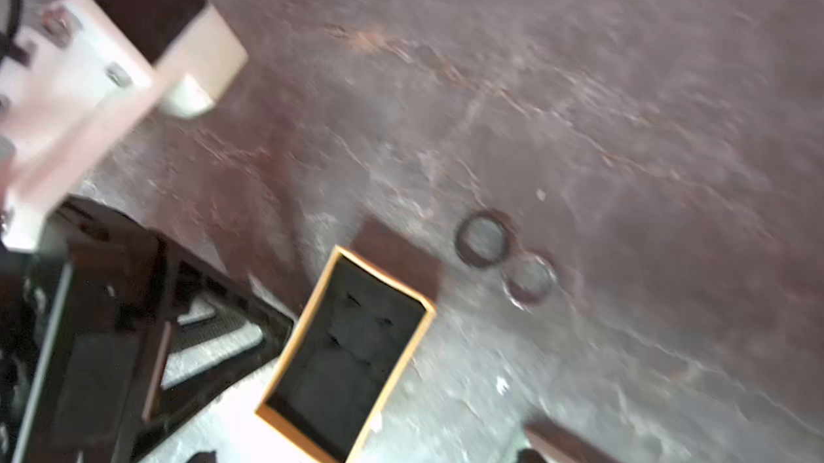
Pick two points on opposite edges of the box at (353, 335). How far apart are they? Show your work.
True span ~ 8.2 cm
Edges: (293, 443), (388, 275)
Span in pixels = sqrt((388 - 293)**2 + (443 - 275)**2) = 193 px
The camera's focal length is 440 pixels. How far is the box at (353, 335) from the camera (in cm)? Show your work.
Distance = focal length * true span / span in pixels = 440 * 8.2 / 193 = 18.7 cm
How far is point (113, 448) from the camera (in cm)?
12.0
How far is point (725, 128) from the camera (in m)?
0.183
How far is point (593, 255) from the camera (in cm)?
19.0
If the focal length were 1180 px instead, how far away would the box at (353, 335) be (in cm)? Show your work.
Distance = focal length * true span / span in pixels = 1180 * 8.2 / 193 = 50.1 cm
